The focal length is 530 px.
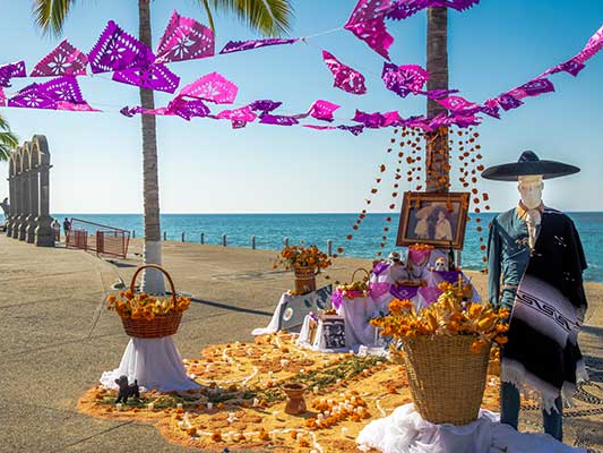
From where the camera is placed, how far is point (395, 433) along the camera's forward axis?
14.2 ft

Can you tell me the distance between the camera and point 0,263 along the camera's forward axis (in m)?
19.1

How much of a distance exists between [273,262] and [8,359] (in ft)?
48.6

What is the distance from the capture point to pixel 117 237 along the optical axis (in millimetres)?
24542

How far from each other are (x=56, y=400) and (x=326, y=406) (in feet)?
9.45

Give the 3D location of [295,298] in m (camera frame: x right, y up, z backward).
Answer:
(-0.10, -1.28, -9.40)

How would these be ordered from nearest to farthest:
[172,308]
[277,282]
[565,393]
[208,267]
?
[565,393] → [172,308] → [277,282] → [208,267]

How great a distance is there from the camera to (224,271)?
1863 cm

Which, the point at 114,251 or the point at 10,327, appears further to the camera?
the point at 114,251

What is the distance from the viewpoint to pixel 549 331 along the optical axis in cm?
395

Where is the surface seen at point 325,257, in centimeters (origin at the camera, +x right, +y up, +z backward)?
(44, -57, -976)

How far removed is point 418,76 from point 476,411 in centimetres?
534

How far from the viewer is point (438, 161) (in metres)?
9.13

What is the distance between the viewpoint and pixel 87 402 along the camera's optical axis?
5.63m

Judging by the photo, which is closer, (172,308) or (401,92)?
(172,308)

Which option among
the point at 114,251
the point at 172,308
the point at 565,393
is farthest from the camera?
the point at 114,251

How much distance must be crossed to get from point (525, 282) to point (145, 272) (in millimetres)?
10462

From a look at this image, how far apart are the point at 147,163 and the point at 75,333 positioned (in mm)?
4750

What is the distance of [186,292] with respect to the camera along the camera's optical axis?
13326mm

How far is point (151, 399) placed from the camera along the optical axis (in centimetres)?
576

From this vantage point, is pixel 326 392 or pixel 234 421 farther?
pixel 326 392

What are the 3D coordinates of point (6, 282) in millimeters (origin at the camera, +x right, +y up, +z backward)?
(-7986, -1517, -14512)

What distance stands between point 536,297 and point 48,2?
12.7 meters
